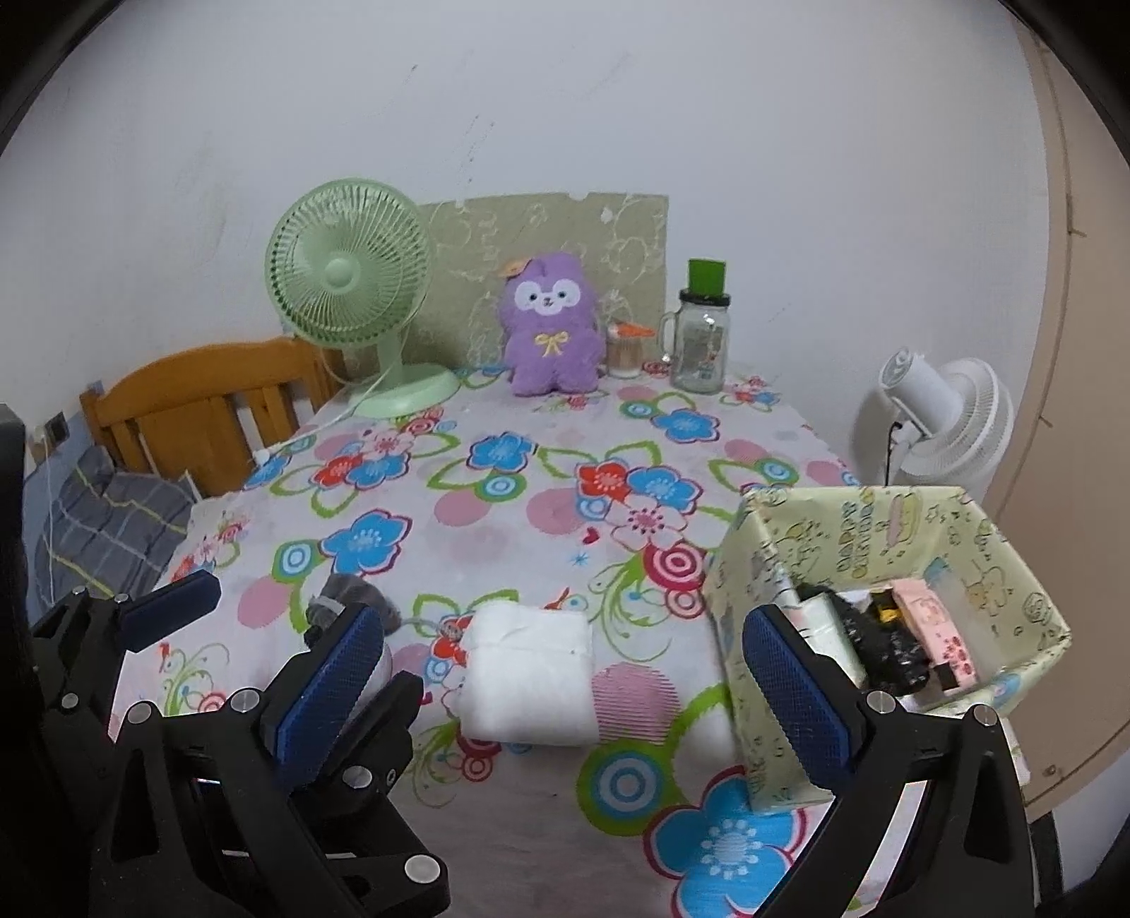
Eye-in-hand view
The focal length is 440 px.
Real-world size, the white cloth at [527, 683] vs the purple plush toy: the larger one is the purple plush toy.
the depth move for the white cloth at [527, 683] to reach the purple plush toy, relative to the camera, is farther
In image terms, the vertical direction the white cloth at [527, 683] must move to reach the purple plush toy is up.
